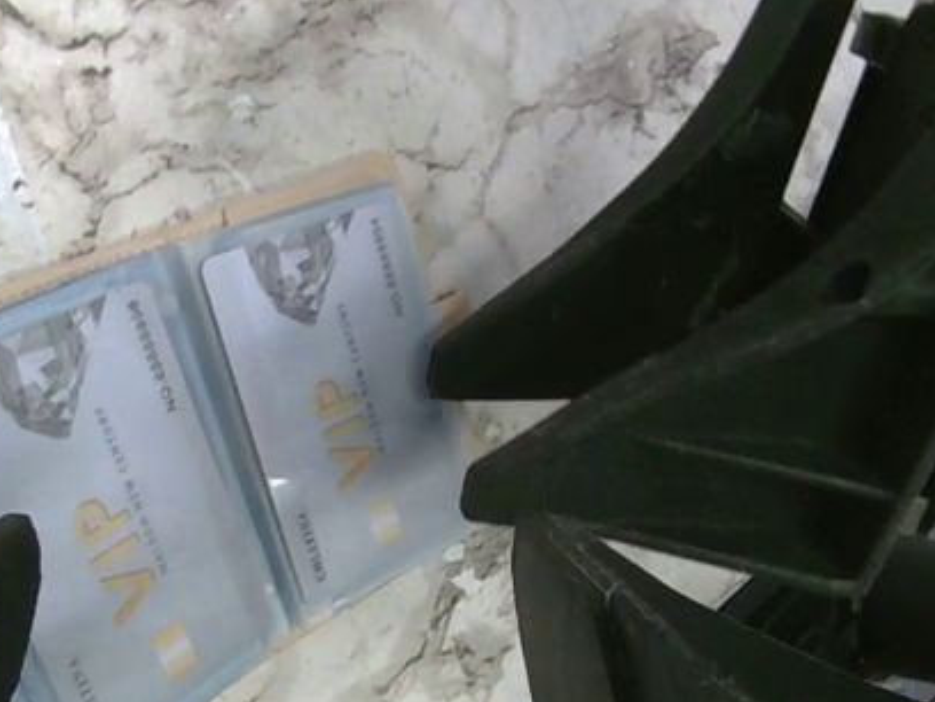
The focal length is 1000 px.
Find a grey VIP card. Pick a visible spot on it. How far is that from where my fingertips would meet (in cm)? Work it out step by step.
Where the fingertips would meet: at (274, 535), depth ≈ 14.9 cm
Grey VIP card: at (317, 294), depth ≈ 23.5 cm
Ahead = object depth - fingertip depth = 23.5 - 14.9 = 8.6 cm
Right of the fingertips ≈ 0.6 cm
Down from the fingertips ≈ -4.6 cm
Straight-line distance = √(ahead² + right² + down²) = √(8.6² + 0.6² + (-4.6)²) = 9.8 cm
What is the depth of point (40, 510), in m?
0.192
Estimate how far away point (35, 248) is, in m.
0.203
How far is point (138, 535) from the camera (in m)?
0.207
